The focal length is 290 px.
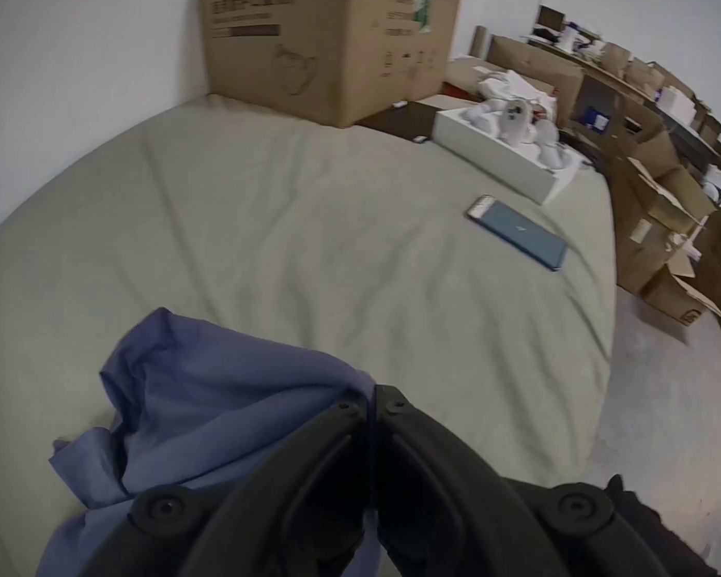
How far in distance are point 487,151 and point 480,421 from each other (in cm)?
47.0

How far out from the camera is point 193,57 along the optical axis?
634 mm

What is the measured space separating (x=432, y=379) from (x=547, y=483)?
156 mm

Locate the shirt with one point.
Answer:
[205,384]

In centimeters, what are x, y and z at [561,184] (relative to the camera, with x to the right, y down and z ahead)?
(39.3, -19.8, 46.4)

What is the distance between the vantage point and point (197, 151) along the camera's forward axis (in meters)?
0.489

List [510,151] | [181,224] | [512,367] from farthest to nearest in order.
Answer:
[510,151]
[181,224]
[512,367]

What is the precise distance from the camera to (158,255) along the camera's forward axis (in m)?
0.324

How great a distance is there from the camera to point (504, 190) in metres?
0.466

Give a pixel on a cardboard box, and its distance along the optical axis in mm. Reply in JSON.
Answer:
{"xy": [329, 15], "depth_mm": 394}

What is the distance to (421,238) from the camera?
1.220 feet

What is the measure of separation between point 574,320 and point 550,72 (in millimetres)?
1375

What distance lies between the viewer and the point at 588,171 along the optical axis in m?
0.583

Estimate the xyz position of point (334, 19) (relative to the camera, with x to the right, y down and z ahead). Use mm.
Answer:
(-55, -504, 398)

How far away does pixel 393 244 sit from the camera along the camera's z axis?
0.362m

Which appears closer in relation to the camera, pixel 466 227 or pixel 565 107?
pixel 466 227

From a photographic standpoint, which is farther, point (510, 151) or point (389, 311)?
point (510, 151)

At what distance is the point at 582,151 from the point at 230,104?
0.993m

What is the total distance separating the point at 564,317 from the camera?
1.018 feet
